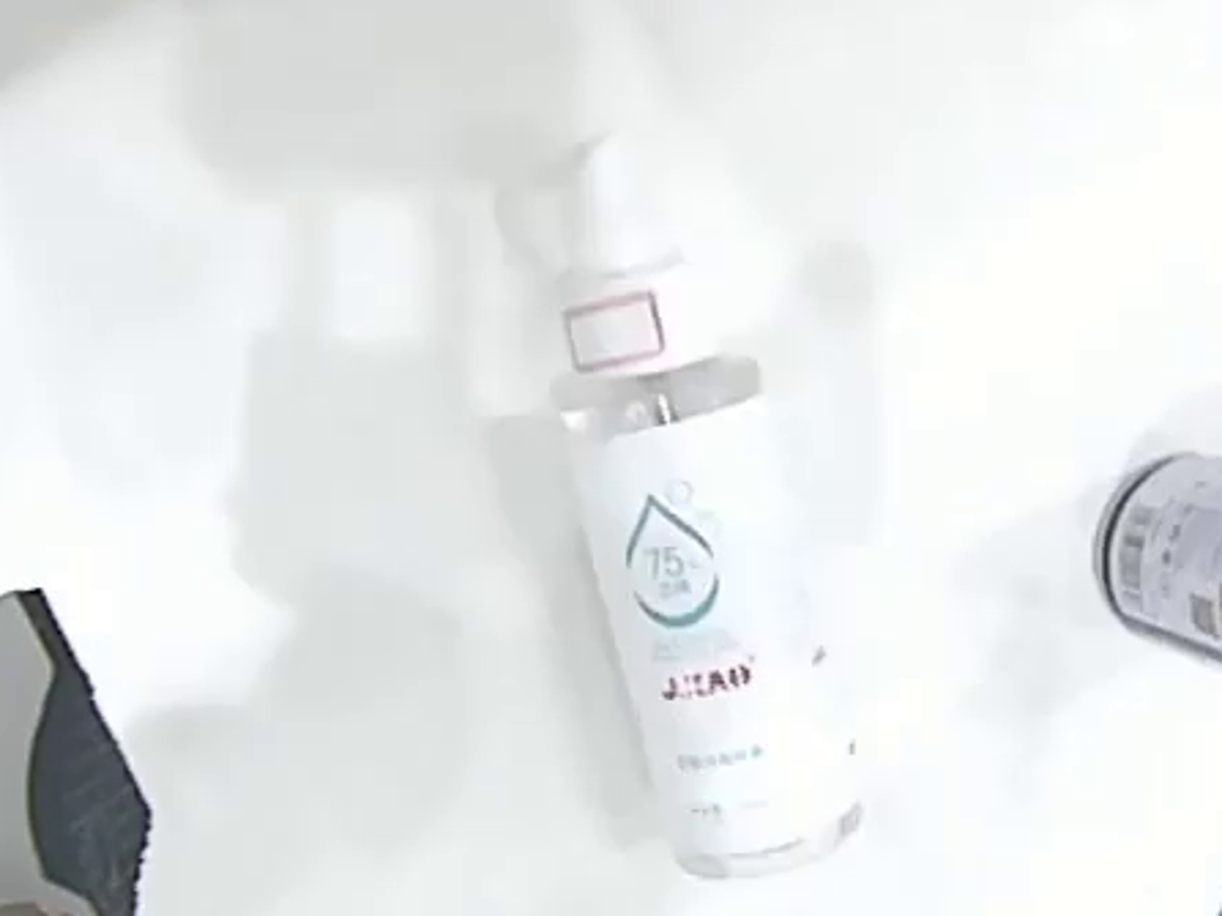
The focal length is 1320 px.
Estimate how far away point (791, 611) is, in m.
0.235
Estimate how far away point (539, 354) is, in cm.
25.9
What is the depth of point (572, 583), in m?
0.268
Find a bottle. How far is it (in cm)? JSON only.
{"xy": [671, 433], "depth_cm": 22.3}
